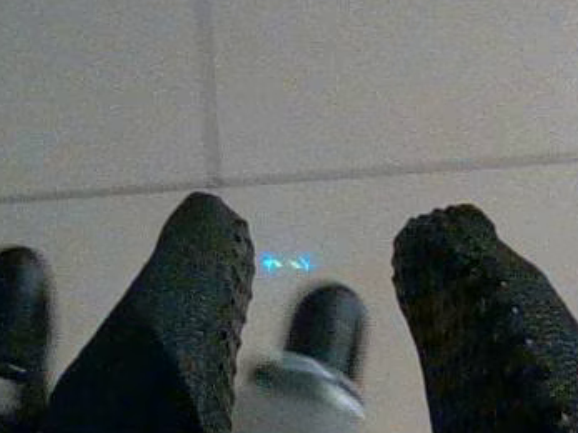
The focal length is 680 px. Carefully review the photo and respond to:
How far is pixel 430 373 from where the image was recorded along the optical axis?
9.2 centimetres

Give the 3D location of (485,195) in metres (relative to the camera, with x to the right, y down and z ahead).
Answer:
(0.190, -0.021, 0.642)

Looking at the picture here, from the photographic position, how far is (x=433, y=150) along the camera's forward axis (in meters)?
0.641

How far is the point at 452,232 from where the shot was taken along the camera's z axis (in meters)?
0.089

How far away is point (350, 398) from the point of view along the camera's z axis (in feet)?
0.954

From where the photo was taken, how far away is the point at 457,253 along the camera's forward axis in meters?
0.082

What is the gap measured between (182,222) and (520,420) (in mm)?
48

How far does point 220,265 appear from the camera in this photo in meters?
0.082

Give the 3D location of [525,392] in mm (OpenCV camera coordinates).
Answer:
(23, 17, 65)

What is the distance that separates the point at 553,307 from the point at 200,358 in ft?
0.127

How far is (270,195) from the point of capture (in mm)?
650

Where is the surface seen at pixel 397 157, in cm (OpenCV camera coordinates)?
(10.5, -5.8, 64.2)

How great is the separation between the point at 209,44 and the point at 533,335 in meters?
0.621

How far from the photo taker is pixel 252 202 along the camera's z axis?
2.138 ft

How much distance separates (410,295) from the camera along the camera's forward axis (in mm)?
97
